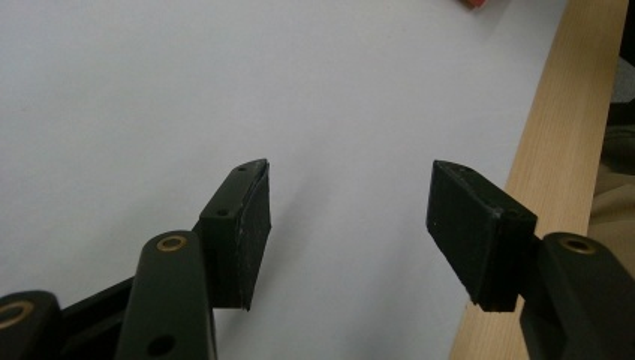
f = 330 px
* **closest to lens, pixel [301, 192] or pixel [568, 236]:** pixel [568, 236]
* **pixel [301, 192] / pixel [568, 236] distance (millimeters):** 107
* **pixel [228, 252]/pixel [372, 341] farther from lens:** pixel [372, 341]
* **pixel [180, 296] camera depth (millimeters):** 55
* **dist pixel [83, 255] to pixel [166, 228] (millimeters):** 32
